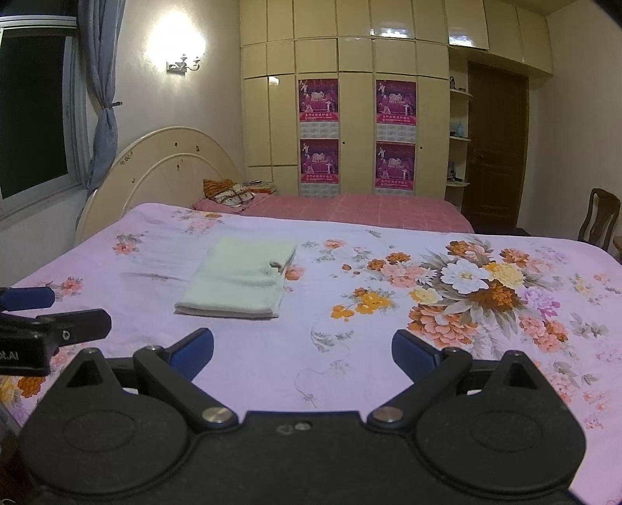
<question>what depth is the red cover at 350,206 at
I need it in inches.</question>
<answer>Approximately 76.7 in.</answer>
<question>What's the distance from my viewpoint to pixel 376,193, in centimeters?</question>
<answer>Approximately 277.8 cm.</answer>
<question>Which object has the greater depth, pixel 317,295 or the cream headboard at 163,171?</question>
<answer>The cream headboard at 163,171.</answer>
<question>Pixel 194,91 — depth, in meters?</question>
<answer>Approximately 1.844 m.</answer>
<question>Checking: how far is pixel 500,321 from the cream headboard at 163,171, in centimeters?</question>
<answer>Approximately 187.0 cm.</answer>
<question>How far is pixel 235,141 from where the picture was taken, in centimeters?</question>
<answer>Approximately 261.3 cm.</answer>
